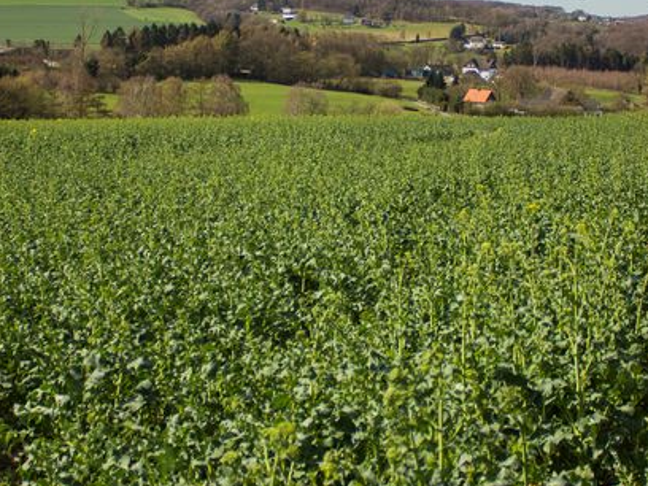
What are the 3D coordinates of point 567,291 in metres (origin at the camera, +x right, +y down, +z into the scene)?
(1.98, 0.38, 7.02)

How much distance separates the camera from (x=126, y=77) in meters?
68.7

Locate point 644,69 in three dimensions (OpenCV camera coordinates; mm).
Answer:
(5029, -2734, 13272)

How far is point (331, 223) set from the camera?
11407 millimetres

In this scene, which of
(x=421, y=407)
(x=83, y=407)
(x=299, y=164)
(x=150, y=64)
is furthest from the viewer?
(x=150, y=64)

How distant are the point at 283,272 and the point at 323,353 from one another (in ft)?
9.64

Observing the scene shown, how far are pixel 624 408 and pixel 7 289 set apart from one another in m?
6.22

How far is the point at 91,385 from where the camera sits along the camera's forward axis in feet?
19.4

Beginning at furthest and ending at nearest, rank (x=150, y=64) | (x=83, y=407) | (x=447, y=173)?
(x=150, y=64), (x=447, y=173), (x=83, y=407)

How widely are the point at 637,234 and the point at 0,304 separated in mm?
6628

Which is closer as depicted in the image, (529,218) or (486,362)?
(486,362)

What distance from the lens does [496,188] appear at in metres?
14.9

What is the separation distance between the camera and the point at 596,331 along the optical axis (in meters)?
5.65

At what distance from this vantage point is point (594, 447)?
197 inches

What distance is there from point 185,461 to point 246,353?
5.50ft

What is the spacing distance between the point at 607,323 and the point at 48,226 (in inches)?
345

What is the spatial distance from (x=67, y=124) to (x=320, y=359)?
39.5m

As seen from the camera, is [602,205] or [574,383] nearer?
[574,383]

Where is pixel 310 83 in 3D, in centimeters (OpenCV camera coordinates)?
(-106, -1297, 6924)

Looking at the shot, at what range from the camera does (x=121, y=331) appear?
680 cm

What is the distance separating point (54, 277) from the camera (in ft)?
30.9

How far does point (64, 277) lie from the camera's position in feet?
30.6

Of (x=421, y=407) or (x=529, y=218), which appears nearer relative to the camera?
(x=421, y=407)
